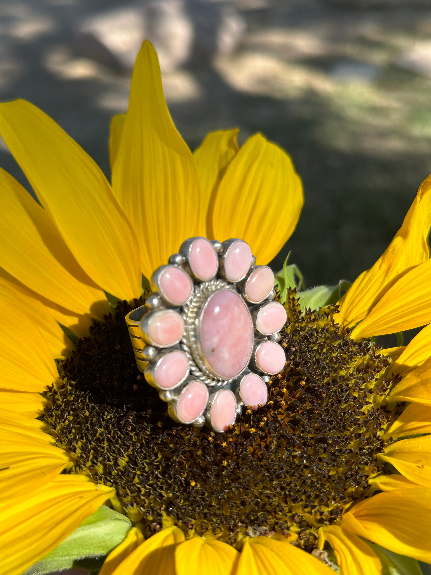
check: width of the yellow petal at pixel [155, 169] < 3 cm? Yep
Give your best guess for how wide the silver bezel setting at pixel [193, 334] is. About 3.0 cm, judging by the image.
Measure the pink conch stone at pixel [226, 333] for me, longest side. Looks like 1.8 cm.
Which is at a greater distance from the camera, the silver bezel setting at pixel [193, 334] or the green sepal at pixel [322, 295]? The green sepal, it's more distant.
Measure the width of the twisted rope silver border at pixel [191, 331] from the image. Probably around 1.3 cm.
Does the sunflower center disc at pixel [238, 459] have a width larger than 5 cm? Yep
How far does the yellow petal at pixel [155, 169] lie from the point of view of this shot? I'd say 20.7 cm.
Quick check: width of the pink conch stone at pixel [226, 333]? 1.0 cm
